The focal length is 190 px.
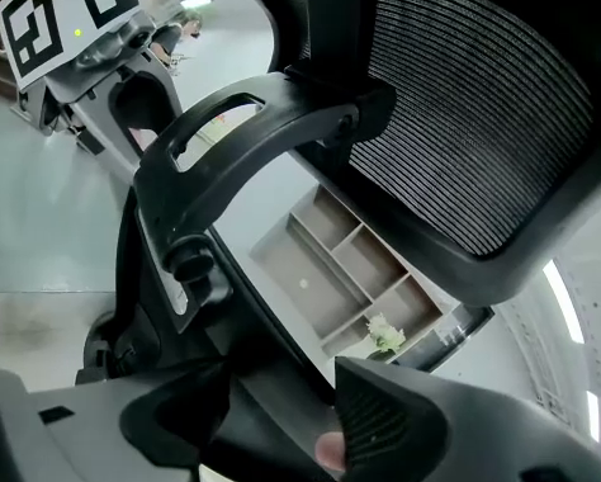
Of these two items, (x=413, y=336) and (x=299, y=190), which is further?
(x=299, y=190)

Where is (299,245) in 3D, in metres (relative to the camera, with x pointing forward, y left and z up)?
(1.067, 0.003, -0.024)

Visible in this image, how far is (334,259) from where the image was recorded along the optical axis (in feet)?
3.10

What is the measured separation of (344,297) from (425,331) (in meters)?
0.43

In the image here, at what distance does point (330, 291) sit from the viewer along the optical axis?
96.9cm

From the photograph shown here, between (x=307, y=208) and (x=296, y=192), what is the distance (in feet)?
0.36

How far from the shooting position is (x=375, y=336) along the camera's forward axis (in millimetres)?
691

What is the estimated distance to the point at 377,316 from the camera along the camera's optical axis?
2.506ft

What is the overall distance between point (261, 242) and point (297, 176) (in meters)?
0.42

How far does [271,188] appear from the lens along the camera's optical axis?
1.11 metres

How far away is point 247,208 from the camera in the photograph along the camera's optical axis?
113.2 centimetres

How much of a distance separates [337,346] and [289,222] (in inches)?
27.16

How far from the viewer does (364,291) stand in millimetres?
874

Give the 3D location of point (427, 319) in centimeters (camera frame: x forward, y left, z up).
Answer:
(79.2, -61.5, -35.0)

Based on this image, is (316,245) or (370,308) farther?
(316,245)

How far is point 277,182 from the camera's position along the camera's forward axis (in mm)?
1109

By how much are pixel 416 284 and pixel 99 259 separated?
5.139 feet

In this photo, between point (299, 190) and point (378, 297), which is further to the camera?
point (299, 190)

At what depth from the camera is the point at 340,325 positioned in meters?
0.90

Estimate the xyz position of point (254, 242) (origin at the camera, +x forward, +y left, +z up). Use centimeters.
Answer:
(104.4, 25.6, -0.8)

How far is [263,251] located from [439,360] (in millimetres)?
3894
